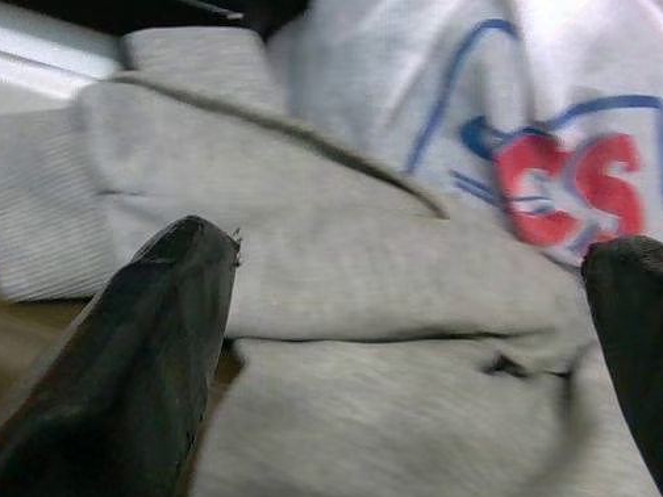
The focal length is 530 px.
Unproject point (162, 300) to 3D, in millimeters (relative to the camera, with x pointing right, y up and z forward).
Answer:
(-22, -7, 71)

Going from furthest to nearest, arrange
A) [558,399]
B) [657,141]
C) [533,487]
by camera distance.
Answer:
[657,141], [558,399], [533,487]

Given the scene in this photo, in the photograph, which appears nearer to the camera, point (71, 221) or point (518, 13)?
point (71, 221)

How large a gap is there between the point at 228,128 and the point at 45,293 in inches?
3.51

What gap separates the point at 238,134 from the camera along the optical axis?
21.7 centimetres

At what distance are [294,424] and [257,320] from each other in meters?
0.04

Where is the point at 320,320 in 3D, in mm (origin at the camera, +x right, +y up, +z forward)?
(-4, -25, 188)

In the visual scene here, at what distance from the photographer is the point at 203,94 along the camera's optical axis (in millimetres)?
214

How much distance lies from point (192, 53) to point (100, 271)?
0.359 feet

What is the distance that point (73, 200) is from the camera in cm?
18.7

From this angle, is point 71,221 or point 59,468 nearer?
point 59,468

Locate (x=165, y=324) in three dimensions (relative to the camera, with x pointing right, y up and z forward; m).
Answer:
(-0.021, -0.010, 0.070)

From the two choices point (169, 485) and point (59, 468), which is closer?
point (59, 468)

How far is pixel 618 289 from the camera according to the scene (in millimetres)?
88

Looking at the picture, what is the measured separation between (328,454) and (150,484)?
0.11 m

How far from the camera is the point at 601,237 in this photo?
0.800 ft

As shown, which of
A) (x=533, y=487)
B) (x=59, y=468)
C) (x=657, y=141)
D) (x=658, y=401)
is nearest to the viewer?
(x=59, y=468)

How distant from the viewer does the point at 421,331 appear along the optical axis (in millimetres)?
199

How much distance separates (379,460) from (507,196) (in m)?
0.14

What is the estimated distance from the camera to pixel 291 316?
7.35 inches

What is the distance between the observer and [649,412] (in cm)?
7.9

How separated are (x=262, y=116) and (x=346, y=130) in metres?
0.05

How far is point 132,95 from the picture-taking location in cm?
20.4
